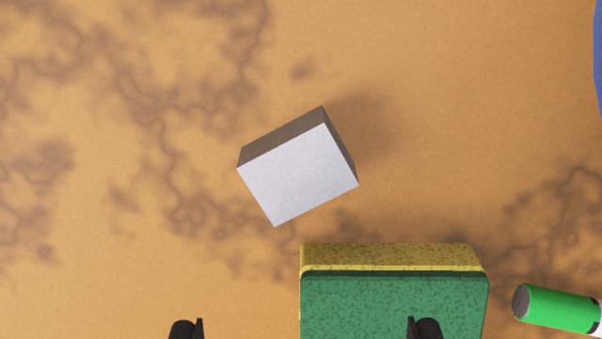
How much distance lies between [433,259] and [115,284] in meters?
0.121

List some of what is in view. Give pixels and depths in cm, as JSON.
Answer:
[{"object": "block", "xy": [297, 167], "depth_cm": 18.5}, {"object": "battery", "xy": [558, 309], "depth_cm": 21.5}]

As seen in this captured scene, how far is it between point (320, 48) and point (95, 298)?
0.131 m

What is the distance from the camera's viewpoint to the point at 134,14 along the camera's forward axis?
184 mm

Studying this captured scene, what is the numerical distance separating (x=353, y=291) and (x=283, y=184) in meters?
0.044

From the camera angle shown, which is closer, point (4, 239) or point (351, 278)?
point (351, 278)

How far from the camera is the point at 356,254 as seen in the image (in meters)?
0.208

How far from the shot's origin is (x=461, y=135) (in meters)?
0.201

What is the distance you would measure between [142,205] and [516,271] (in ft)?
0.473

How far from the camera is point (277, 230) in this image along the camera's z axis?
0.707 ft

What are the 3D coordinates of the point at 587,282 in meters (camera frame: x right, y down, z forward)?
(0.112, 0.044, 0.226)

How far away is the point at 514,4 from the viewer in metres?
0.184

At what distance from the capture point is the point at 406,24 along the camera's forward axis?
7.32 inches

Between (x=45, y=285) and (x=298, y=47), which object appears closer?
(x=298, y=47)

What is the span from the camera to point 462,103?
196mm

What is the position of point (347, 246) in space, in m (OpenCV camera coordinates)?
(0.017, 0.028, 0.213)

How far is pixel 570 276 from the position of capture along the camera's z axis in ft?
0.737
